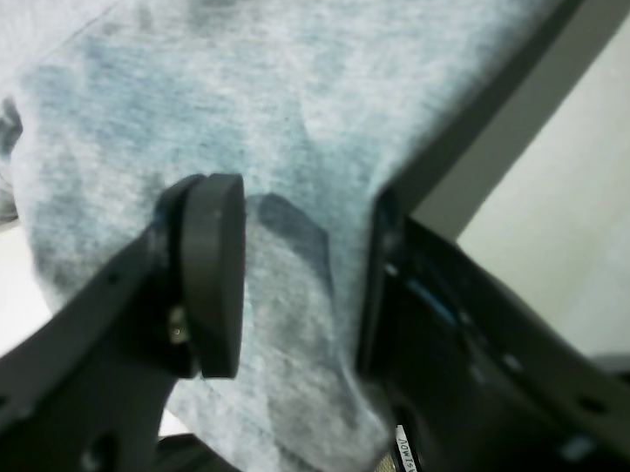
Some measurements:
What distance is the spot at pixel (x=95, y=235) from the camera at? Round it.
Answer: 0.14 m.
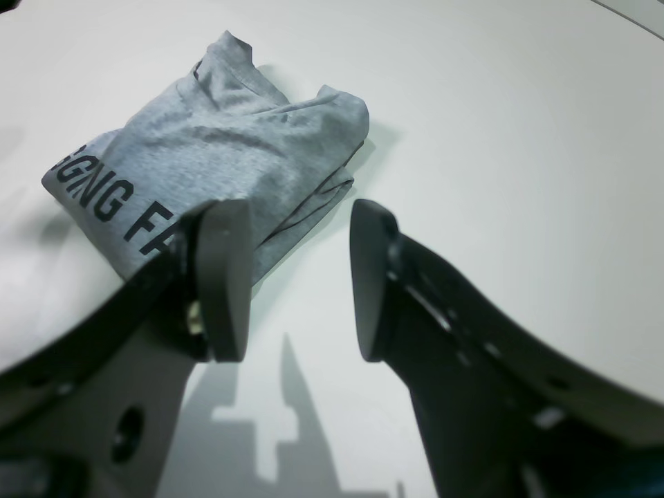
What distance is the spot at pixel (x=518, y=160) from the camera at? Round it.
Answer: 0.32 m.
